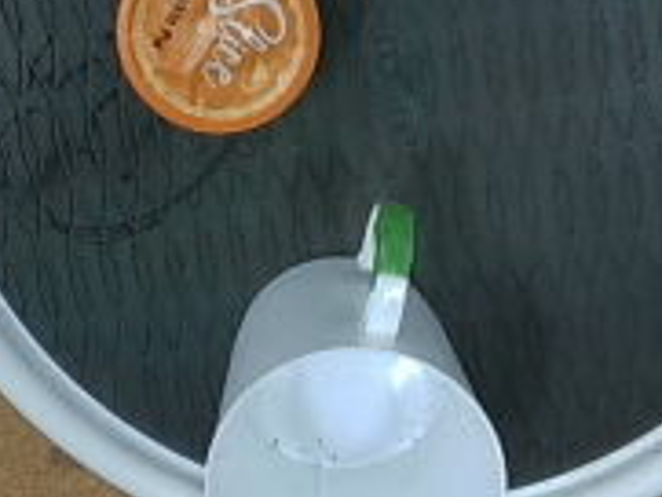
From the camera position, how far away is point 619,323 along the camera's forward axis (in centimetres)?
35.3

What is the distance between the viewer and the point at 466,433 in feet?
0.998

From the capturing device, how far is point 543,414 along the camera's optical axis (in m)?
0.363

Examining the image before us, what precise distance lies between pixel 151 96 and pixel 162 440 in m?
0.130

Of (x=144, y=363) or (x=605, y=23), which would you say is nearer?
(x=605, y=23)

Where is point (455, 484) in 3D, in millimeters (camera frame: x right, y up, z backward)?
(33, -63, -309)

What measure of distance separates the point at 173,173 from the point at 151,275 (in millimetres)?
34

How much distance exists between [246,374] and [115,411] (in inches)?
3.54

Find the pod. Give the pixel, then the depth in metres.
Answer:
(217, 27), 0.275 metres

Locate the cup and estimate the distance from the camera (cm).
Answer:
(345, 487), 34.0 cm

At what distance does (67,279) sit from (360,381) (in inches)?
3.74

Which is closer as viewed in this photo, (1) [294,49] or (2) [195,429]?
(1) [294,49]

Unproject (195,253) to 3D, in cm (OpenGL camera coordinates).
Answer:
(-4.2, -0.2, -34.2)

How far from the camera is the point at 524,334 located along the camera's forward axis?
1.163ft

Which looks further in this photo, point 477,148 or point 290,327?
point 477,148

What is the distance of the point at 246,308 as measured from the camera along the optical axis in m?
0.349

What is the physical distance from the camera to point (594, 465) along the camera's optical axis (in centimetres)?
36.7

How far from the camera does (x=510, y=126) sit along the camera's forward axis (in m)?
0.331

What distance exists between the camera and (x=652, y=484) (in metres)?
0.359
